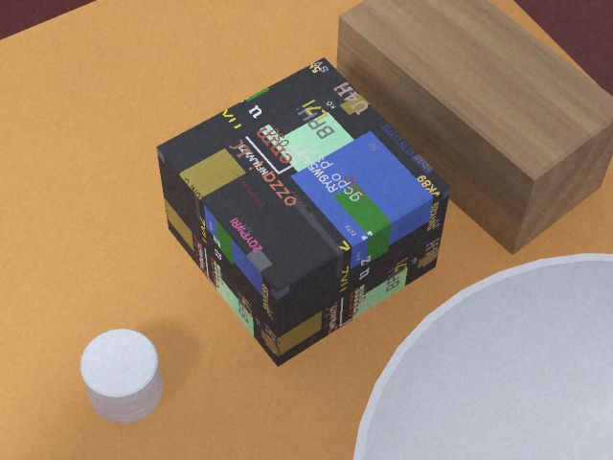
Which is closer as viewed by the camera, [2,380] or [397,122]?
[2,380]

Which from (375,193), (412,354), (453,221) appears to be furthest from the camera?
(453,221)

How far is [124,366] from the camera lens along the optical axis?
0.414m

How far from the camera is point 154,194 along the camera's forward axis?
19.07 inches

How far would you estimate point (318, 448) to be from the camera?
42.2cm

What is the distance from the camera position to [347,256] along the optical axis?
409 mm

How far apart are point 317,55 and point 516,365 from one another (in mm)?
182

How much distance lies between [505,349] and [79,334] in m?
0.160

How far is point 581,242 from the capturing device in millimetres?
473

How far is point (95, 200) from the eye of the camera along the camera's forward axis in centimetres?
48.2

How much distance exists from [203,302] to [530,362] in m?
0.127

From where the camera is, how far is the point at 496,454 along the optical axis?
1.359 ft

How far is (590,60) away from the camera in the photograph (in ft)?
5.622

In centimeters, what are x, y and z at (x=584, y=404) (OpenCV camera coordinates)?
(10.0, 6.3, 42.4)

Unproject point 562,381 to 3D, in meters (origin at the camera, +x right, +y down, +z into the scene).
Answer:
(0.092, 0.055, 0.424)

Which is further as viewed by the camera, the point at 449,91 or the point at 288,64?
the point at 288,64
